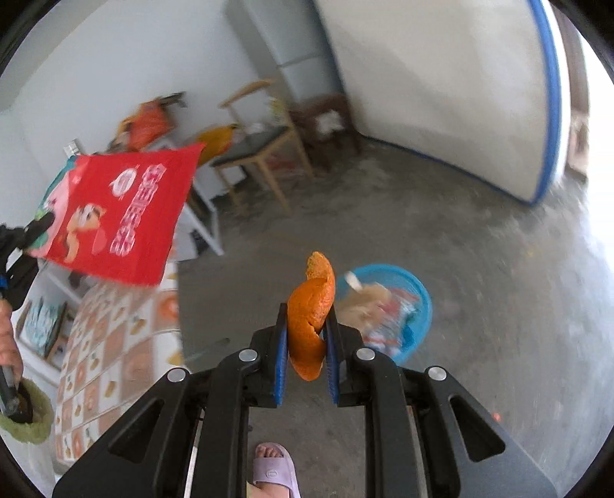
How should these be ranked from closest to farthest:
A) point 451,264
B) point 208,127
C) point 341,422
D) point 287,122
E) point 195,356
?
point 341,422
point 451,264
point 195,356
point 287,122
point 208,127

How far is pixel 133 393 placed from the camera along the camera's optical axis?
22.3 cm

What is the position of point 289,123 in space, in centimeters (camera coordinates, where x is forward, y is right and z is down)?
(116.7, -7.8, -71.8)

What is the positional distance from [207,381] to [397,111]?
151.3cm

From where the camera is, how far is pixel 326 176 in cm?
142.5

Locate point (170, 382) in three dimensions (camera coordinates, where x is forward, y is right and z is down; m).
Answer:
(0.060, -0.044, 0.043)

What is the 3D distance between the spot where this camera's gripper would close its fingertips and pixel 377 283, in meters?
0.415

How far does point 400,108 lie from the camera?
1.110m

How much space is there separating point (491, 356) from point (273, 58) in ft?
6.763

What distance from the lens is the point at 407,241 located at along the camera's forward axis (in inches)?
33.09

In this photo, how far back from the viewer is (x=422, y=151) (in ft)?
3.819

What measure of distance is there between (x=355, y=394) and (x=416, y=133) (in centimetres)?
143.2

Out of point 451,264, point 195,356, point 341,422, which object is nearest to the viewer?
point 341,422

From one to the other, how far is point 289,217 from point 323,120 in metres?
0.623

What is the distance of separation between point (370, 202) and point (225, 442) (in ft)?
3.700

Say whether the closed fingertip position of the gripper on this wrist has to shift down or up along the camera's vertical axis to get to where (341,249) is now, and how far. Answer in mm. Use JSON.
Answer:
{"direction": "up", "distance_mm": 50}

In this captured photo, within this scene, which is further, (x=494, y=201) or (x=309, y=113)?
(x=309, y=113)

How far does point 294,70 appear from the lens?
4.524 feet

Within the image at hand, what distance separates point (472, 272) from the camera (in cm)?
63.7

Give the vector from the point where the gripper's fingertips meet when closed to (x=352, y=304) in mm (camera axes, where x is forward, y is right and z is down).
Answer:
(373, 105, 75)

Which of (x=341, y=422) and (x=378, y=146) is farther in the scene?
(x=378, y=146)

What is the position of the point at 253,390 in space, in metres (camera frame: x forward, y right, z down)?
(0.066, -0.016, 0.044)

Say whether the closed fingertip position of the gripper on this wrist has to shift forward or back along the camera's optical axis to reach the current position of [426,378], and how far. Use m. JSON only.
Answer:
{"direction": "back", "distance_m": 0.069}

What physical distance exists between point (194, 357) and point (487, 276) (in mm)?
1144

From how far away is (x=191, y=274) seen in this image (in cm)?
129.1

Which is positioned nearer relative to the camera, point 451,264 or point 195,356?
point 451,264

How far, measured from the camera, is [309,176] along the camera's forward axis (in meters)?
1.416
